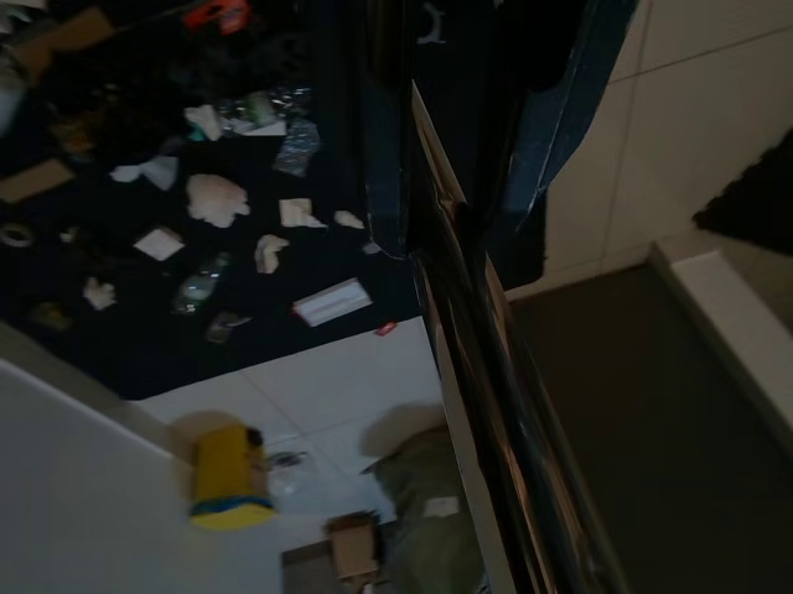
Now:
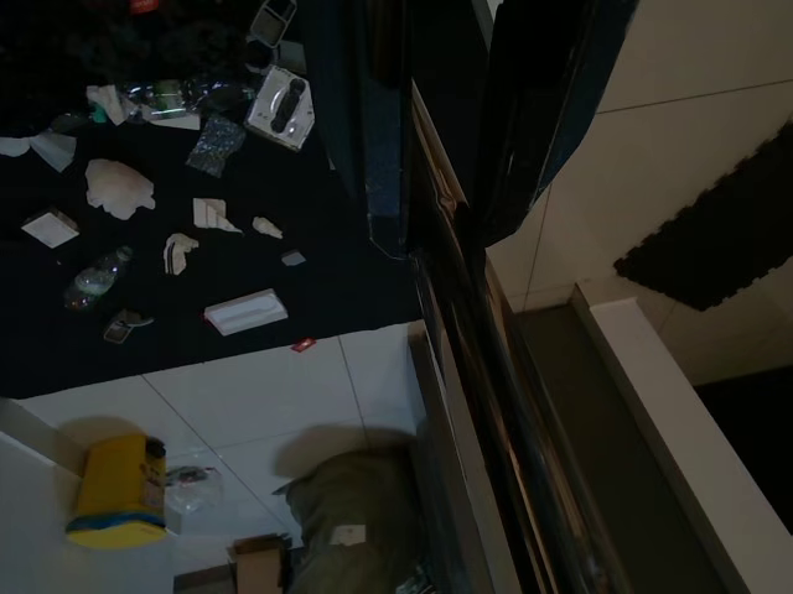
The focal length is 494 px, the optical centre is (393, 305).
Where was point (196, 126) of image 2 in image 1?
[282, 132]
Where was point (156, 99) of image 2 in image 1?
[247, 112]
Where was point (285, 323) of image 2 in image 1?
[369, 309]
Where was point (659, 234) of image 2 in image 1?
[742, 181]
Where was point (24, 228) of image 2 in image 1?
[135, 245]
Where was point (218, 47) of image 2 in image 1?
[301, 55]
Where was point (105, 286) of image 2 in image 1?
[208, 291]
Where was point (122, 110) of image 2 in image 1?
[217, 127]
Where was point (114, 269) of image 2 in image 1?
[214, 274]
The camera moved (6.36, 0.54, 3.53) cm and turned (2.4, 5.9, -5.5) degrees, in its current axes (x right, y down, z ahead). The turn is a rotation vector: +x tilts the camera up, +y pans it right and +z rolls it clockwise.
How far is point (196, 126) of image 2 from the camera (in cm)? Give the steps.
Same point in image 1: (282, 132)
Lens distortion: small
With the camera's turn undone = (282, 132) rotated by (-2.4, -5.9, 5.5) degrees = (246, 138)
Parallax in x = 246 - 196 = 50 px
Pixels from centre = 246 - 393 = -147 px
Depth = (focal length · move right - pixels from centre · move ahead) / parallax = (494 · 6.36 - (-147) · 3.53) / 50 = (3141.84 - (-518.91)) / 50 = 3660.75 / 50 = 73.2 cm
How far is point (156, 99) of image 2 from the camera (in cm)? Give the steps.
Same point in image 1: (247, 112)
Lens distortion: small
With the camera's turn undone = (247, 112) rotated by (-2.4, -5.9, 5.5) degrees = (212, 114)
Parallax in x = 212 - 156 = 56 px
Pixels from centre = 212 - 393 = -181 px
Depth = (focal length · move right - pixels from centre · move ahead) / parallax = (494 · 6.36 - (-181) · 3.53) / 56 = (3141.84 - (-638.93)) / 56 = 3780.77 / 56 = 67.5 cm
